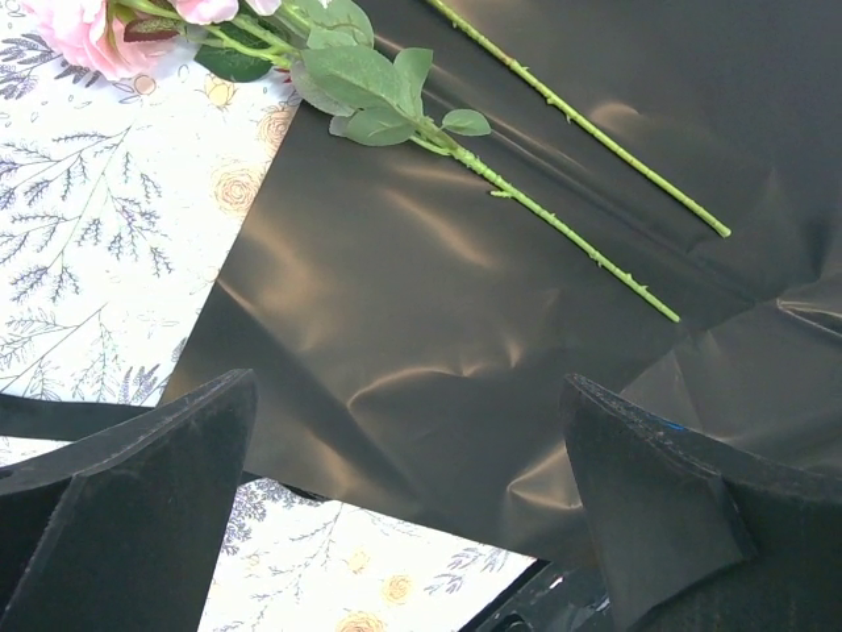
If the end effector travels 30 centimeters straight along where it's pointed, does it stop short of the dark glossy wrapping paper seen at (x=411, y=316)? no
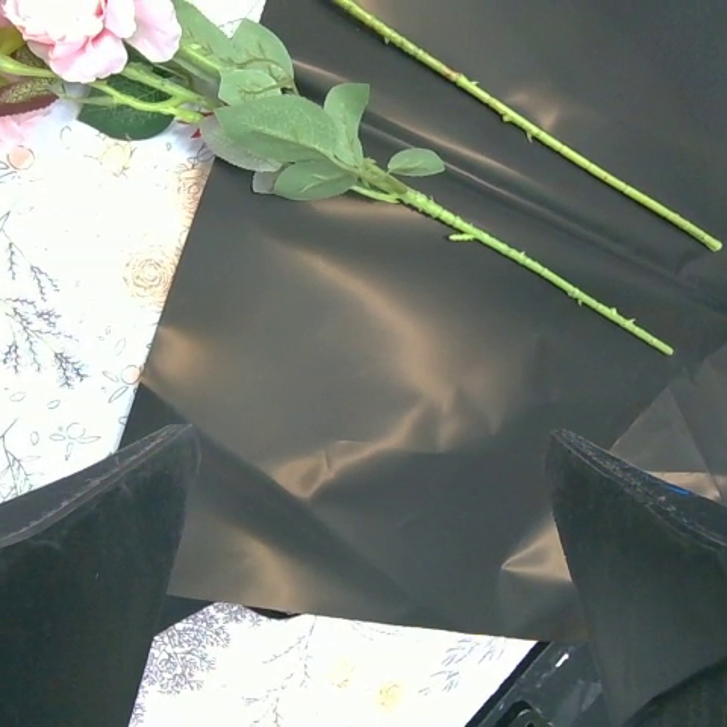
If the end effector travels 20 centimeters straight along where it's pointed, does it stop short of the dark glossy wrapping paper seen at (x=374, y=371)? no
